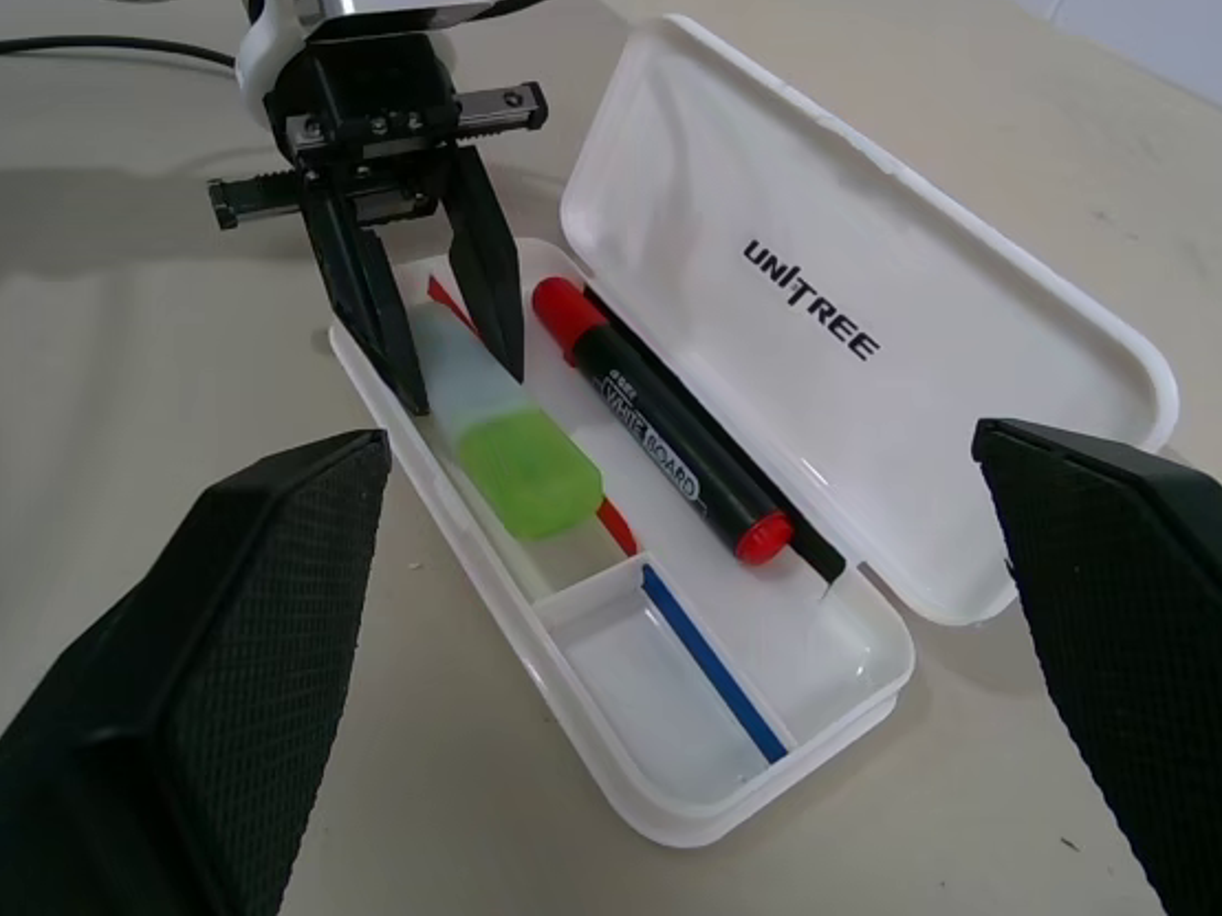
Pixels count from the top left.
Measured in 3D, the distance from the red marker at pixel 751,525 to the green-capped highlighter at pixel 536,481 is 62 mm.
The red marker at pixel 751,525 is approximately 18 mm in width.
